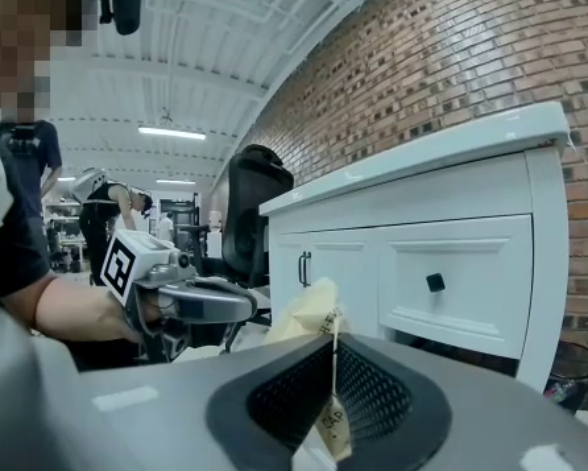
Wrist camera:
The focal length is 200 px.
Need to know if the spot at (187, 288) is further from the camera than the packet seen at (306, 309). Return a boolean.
true
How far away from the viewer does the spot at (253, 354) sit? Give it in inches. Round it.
3 inches
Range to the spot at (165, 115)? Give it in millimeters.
3005 millimeters
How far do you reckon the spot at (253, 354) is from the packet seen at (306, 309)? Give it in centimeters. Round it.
5 centimeters
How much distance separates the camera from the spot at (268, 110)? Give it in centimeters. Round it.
240 centimeters
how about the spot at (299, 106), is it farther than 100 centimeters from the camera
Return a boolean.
true
